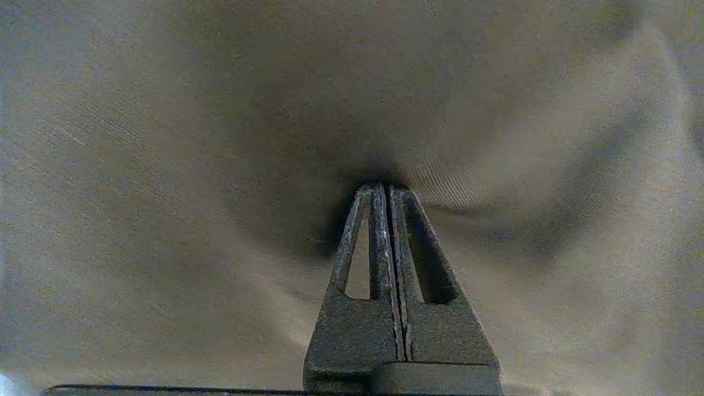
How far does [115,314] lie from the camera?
146mm

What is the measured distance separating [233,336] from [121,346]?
0.153 feet

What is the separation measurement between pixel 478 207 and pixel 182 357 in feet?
0.48

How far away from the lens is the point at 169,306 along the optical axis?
0.492 ft

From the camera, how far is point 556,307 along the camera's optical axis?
0.18 meters

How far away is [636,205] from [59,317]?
25.2 cm

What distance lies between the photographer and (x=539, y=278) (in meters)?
0.18

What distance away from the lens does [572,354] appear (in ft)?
0.63

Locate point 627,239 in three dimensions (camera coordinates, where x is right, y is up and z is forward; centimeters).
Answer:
(13.0, -1.8, 17.0)

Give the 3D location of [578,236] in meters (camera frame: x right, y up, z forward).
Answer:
(0.106, -0.016, 0.169)

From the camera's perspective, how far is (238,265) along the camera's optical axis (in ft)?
0.49

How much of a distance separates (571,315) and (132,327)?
209mm

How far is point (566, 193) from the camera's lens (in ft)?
0.53

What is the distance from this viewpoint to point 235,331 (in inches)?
6.17

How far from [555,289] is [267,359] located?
0.470ft

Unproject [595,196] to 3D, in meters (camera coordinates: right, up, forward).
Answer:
(0.110, 0.003, 0.162)

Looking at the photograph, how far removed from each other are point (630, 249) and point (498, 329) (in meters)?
0.07

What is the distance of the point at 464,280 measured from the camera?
170 millimetres
